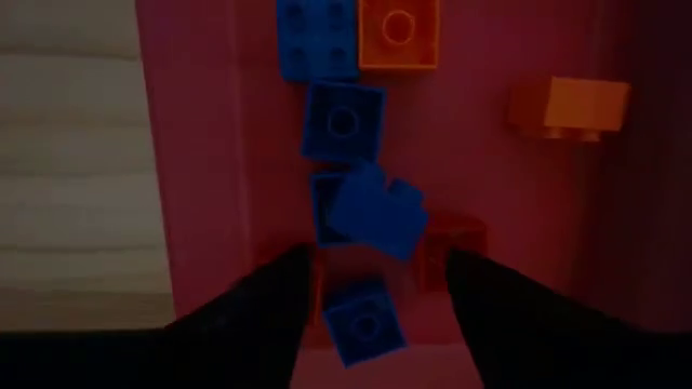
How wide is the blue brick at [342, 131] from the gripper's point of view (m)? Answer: I'd put it at 0.032 m.
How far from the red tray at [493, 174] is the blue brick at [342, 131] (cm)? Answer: It's about 8.2 cm.
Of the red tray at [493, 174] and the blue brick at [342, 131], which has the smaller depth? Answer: Looks like the blue brick.
